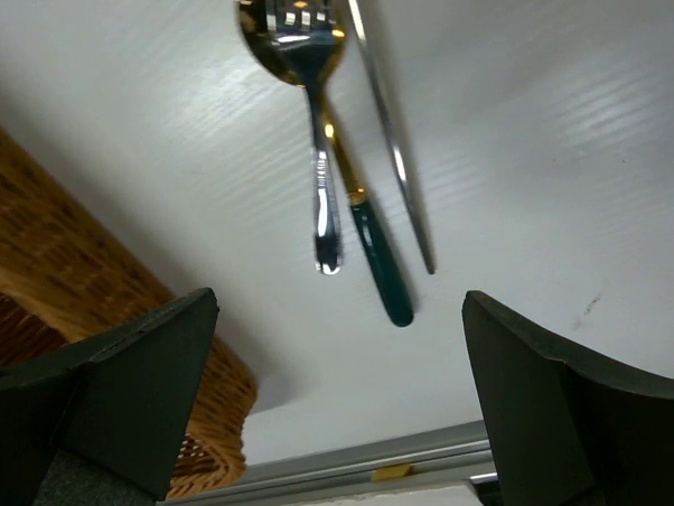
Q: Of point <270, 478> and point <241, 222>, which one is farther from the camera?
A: point <270, 478>
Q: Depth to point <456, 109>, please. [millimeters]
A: 183
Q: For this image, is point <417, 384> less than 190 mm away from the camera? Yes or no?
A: no
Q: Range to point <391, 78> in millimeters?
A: 181
